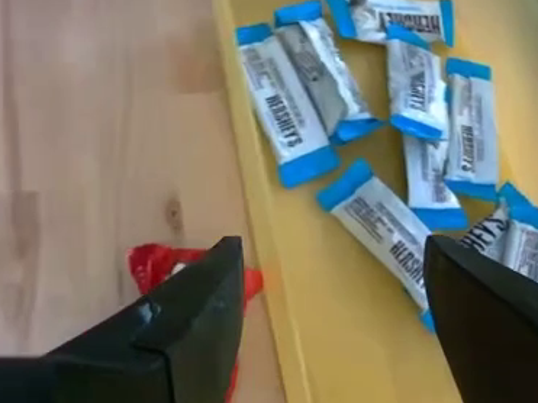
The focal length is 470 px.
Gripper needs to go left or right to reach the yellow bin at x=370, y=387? right
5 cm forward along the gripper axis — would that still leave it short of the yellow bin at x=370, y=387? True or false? true
